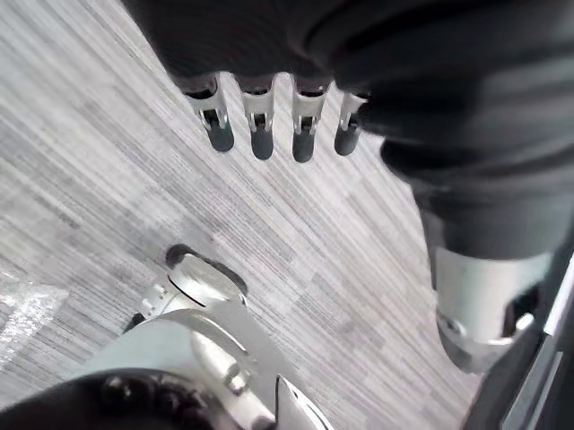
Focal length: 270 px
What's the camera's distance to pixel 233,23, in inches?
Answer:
2.6 in
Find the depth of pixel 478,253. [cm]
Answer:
7.3 cm
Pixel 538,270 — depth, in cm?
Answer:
8.9 cm
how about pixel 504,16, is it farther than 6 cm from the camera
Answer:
No
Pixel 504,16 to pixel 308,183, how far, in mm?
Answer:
675 mm
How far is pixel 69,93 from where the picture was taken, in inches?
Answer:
18.7 in
